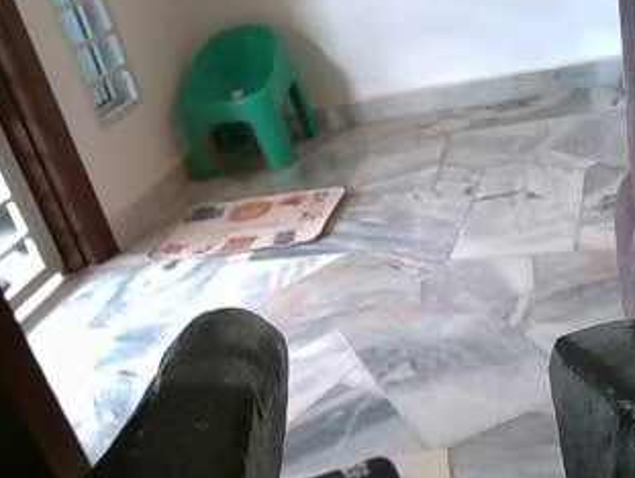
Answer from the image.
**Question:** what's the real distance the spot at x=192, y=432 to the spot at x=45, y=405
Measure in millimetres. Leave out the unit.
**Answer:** 792

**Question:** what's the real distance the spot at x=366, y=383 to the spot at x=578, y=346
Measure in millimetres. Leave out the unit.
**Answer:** 1460

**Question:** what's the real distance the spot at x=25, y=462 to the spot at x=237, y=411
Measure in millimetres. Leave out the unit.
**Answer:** 833

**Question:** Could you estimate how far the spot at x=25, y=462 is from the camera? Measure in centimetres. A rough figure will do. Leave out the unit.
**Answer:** 83

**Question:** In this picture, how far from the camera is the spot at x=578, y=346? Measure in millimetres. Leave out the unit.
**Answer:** 93

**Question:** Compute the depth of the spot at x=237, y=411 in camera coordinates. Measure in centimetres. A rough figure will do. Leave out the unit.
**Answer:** 7

